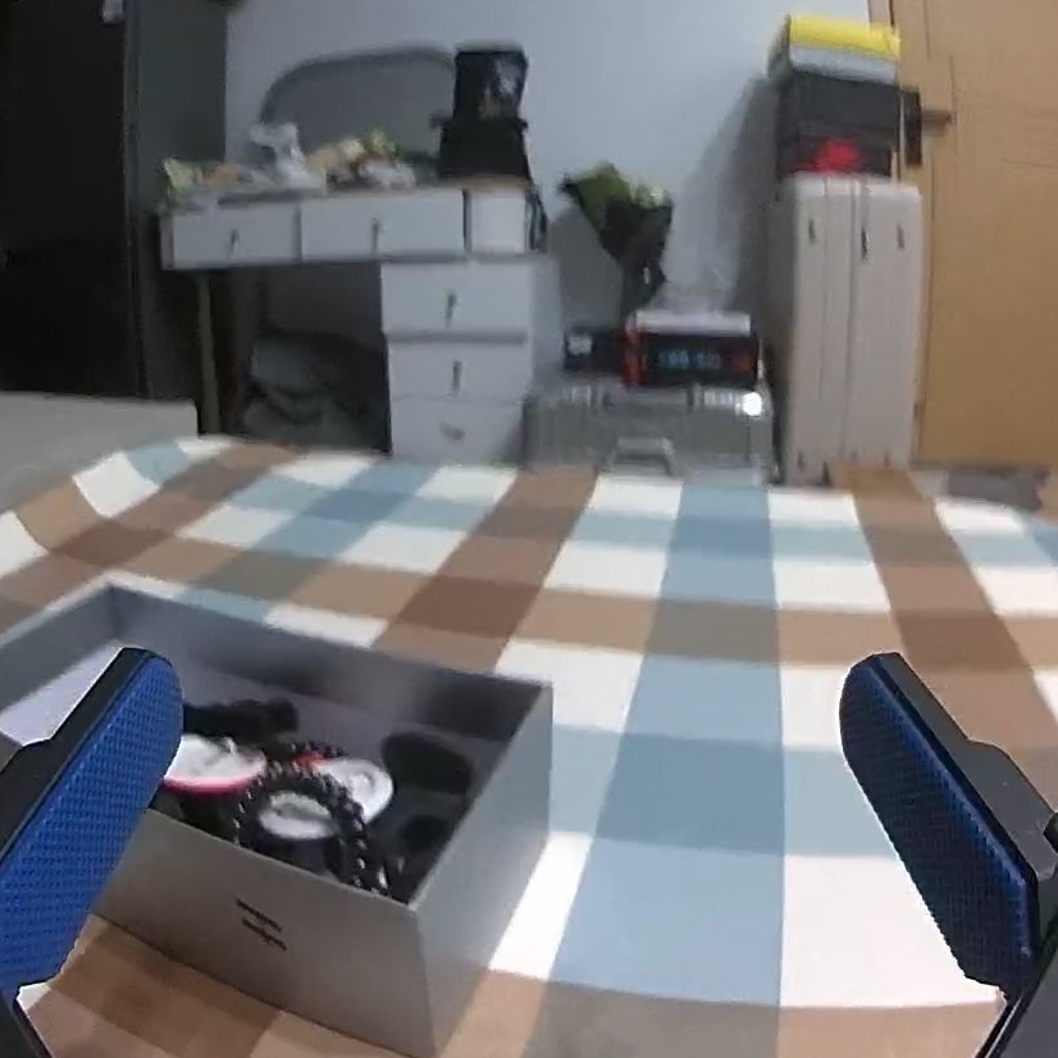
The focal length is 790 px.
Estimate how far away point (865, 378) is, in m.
1.504
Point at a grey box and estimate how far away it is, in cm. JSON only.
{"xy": [383, 971], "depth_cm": 14.0}
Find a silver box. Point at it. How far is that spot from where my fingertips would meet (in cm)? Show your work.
Where the fingertips would meet: pixel (522, 645), depth: about 12.9 cm
Silver box: pixel (703, 433), depth: about 139.7 cm
Forward = object depth - fingertip depth = 139.7 - 12.9 = 126.8 cm
Right of the fingertips: about 33.8 cm
Down from the fingertips: about -2.6 cm
Total distance = sqrt(forward^2 + right^2 + down^2) = sqrt(126.8^2 + 33.8^2 + (-2.6)^2) = 131.3 cm
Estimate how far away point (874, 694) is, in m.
0.094
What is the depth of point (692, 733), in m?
0.290
